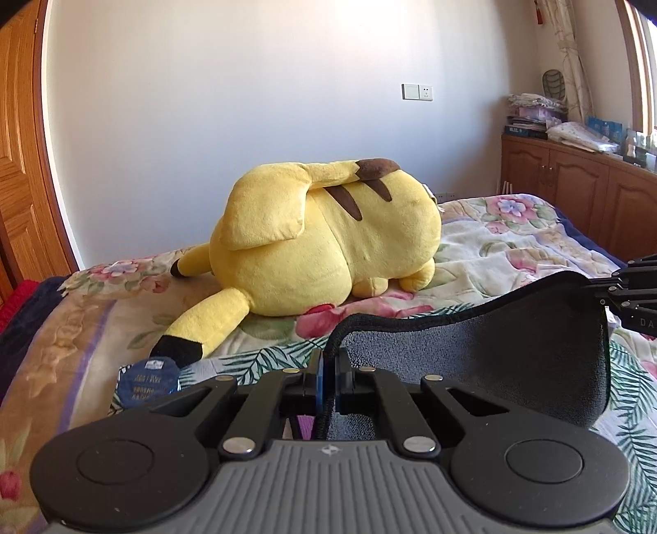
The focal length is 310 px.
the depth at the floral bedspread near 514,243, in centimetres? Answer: 61.0 centimetres
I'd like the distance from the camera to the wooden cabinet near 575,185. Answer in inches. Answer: 39.9 inches
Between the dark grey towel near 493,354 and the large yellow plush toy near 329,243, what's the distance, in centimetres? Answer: 28.6 centimetres
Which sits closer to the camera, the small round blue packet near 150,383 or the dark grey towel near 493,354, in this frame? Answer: the dark grey towel
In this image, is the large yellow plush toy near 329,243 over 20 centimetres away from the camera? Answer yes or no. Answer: yes
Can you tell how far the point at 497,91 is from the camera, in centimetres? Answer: 127.2 centimetres
